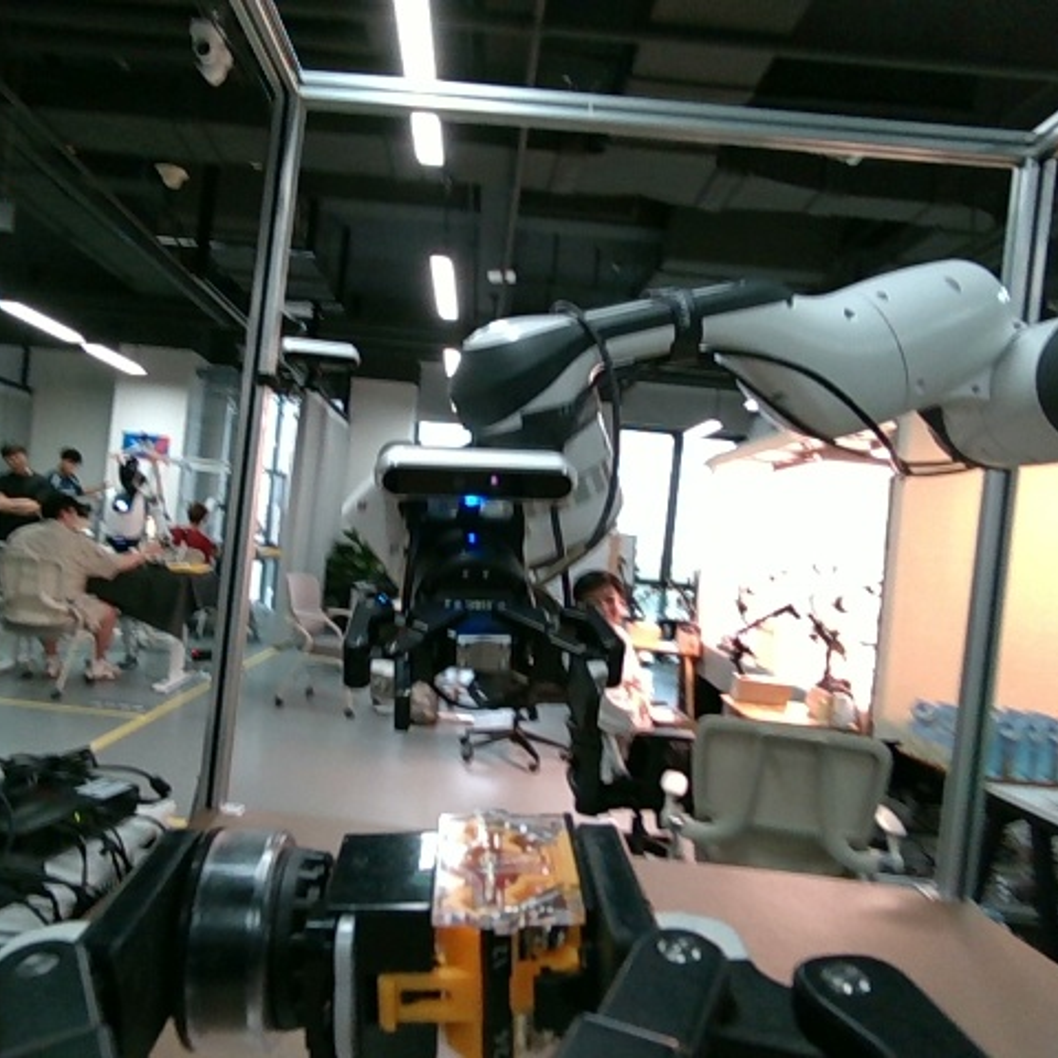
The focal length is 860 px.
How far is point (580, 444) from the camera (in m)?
0.500
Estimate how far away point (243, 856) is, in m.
0.140
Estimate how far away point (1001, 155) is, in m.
1.248
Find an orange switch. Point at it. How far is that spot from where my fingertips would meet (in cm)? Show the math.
Where the fingertips would meet: pixel (392, 861), depth: about 16.4 cm
Orange switch: pixel (503, 922), depth: about 12.6 cm
Forward = object depth - fingertip depth = 12.6 - 16.4 = -3.8 cm
Right of the fingertips: about 1.9 cm
Down from the fingertips: about -0.5 cm
Straight-line distance = sqrt(forward^2 + right^2 + down^2) = sqrt((-3.8)^2 + 1.9^2 + (-0.5)^2) = 4.3 cm
